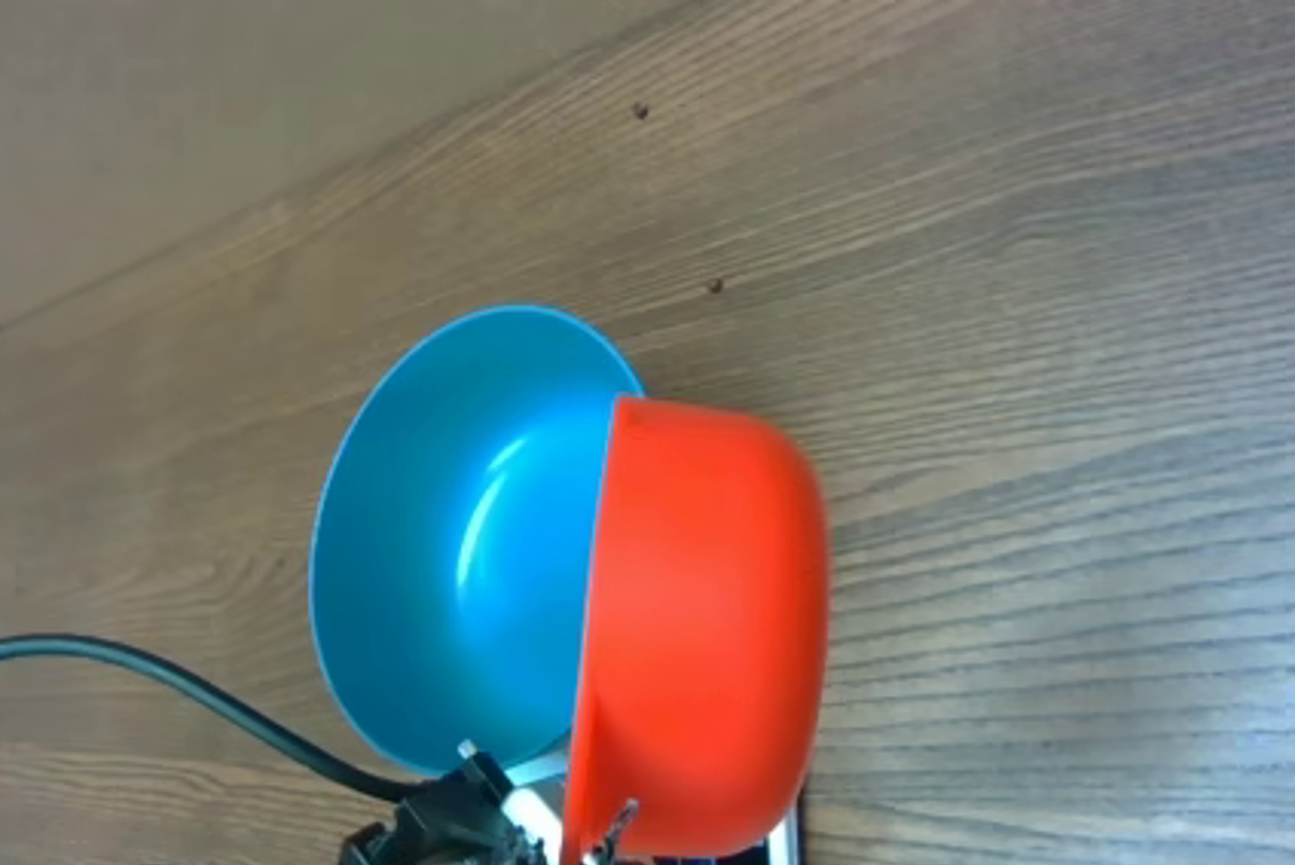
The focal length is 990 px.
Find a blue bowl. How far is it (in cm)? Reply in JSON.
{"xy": [456, 515], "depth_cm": 42.6}
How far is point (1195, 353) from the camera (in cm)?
31.5
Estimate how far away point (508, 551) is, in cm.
41.9
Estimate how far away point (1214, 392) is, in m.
0.309
